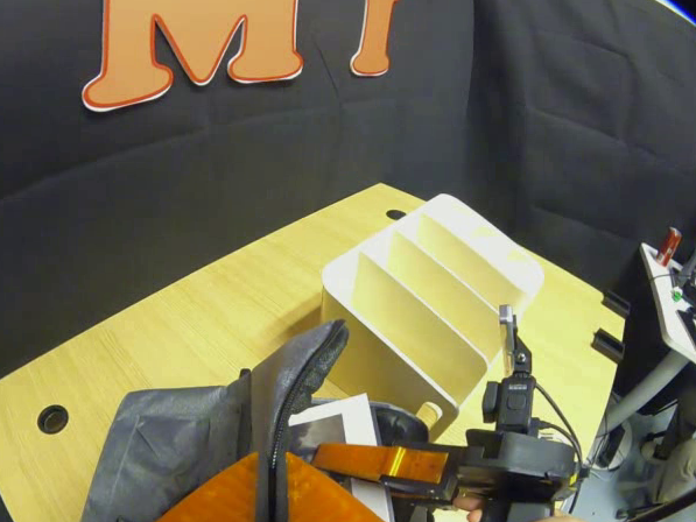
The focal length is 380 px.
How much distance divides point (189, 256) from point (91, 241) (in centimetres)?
21.2

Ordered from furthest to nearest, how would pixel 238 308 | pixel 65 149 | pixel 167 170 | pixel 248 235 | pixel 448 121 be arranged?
pixel 448 121
pixel 248 235
pixel 238 308
pixel 167 170
pixel 65 149

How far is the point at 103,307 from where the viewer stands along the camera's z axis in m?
0.530

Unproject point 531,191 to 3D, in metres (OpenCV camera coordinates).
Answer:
(0.691, -0.307, 1.255)

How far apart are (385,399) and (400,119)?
84.6 centimetres

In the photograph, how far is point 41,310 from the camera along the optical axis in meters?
0.423

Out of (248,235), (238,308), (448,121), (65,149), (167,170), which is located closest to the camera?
(65,149)

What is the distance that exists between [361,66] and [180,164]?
1.593ft

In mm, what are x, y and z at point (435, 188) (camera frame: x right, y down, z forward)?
(329, -307, 1334)

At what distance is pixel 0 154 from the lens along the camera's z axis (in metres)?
0.272

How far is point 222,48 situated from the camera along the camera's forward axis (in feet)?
1.473

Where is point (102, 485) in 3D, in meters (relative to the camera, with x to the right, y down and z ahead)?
(-0.283, 0.304, 0.294)

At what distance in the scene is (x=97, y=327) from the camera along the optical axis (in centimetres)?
53.7

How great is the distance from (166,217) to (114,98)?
0.249 metres

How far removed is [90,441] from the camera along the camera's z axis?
0.362 metres

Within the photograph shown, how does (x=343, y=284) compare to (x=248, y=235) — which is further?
(x=248, y=235)

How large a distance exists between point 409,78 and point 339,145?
0.333m

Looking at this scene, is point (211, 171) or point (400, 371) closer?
point (400, 371)

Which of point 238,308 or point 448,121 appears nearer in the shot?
point 238,308

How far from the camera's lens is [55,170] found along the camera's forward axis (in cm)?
35.0

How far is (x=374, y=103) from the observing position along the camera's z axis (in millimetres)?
846

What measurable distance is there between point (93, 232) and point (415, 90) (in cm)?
91.5

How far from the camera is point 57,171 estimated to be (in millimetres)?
353
